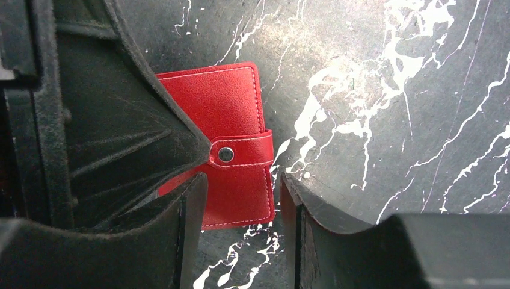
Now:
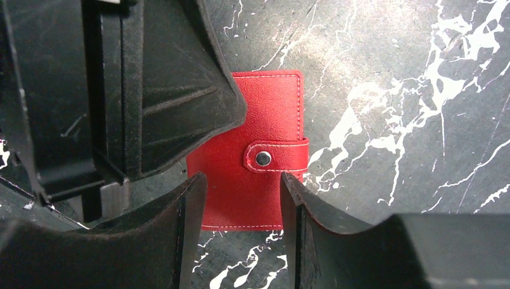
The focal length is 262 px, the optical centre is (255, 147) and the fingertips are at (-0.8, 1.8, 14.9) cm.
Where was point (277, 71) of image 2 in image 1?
[230, 65]
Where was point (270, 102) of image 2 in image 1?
[227, 97]
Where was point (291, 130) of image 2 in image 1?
[251, 123]
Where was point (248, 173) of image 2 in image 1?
[212, 170]
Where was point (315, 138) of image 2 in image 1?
[281, 129]
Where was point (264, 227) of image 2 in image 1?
[241, 223]
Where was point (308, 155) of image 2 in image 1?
[272, 146]
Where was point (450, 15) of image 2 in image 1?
out of view
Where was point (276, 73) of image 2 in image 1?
[230, 66]
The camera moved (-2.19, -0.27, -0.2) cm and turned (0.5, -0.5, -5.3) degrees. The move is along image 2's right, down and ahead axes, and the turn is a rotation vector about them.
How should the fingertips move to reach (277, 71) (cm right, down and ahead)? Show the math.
Same point in image 1: (230, 65)
Lens distortion: small
With the camera's turn undone = (230, 65) rotated by (-0.5, 0.5, 5.3) degrees = (240, 66)
Disparity in x = 240 - 277 = -37 px
Pixels from centre = 240 - 255 = -15 px
Depth = (focal length * move right - pixels from centre * move ahead) / disparity = (262 * (-2.19) - (-15) * (-0.2)) / (-37) = (-573.78 - 3) / (-37) = -576.78 / (-37) = 15.6 cm
Right of the camera = (x - centre x) * depth / focal length = (277 - 255) * 15.6 / 262 = 1.3 cm
Down from the camera = (y - centre y) * depth / focal length = (71 - 147) * 15.6 / 262 = -4.5 cm
Offset = (right, down, depth) - fingertips = (1.3, -4.5, 15.6) - (-0.8, 1.8, 14.9) = (2.1, -6.3, 0.7) cm
Would the fingertips close on that exact spot? no
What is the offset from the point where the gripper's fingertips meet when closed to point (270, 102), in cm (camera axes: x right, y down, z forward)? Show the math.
Same point in image 1: (227, 97)
Lens distortion: small
With the camera's turn undone = (227, 97) rotated by (-0.5, 0.5, 5.3) degrees = (234, 97)
Disparity in x = 234 - 270 = -36 px
Pixels from centre = 234 - 255 = -21 px
Depth = (focal length * move right - pixels from centre * move ahead) / disparity = (262 * (-2.19) - (-21) * (-0.2)) / (-36) = (-573.78 - 4.2) / (-36) = -577.98 / (-36) = 16.1 cm
Right of the camera = (x - centre x) * depth / focal length = (270 - 255) * 16.1 / 262 = 0.9 cm
Down from the camera = (y - centre y) * depth / focal length = (102 - 147) * 16.1 / 262 = -2.8 cm
Offset = (right, down, depth) - fingertips = (0.9, -2.8, 16.1) - (-0.8, 1.8, 14.9) = (1.7, -4.6, 1.2) cm
Would the fingertips close on that exact spot? no
